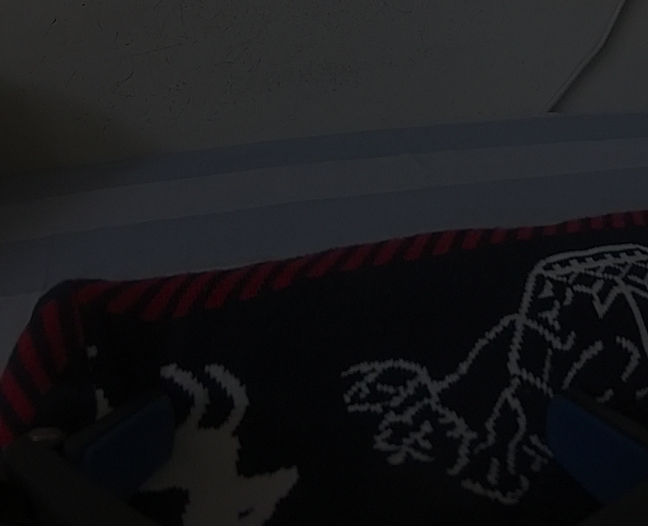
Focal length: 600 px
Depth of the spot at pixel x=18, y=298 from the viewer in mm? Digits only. 295
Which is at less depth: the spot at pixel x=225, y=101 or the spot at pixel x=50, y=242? spot at pixel x=50, y=242
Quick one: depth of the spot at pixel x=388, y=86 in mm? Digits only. 504
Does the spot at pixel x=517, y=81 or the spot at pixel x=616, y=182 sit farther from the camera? spot at pixel x=517, y=81
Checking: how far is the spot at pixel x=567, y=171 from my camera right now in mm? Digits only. 406
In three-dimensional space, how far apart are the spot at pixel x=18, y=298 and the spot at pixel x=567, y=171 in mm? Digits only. 370
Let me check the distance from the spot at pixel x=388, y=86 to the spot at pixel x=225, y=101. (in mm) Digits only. 141
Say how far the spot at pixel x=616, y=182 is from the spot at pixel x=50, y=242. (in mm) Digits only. 386
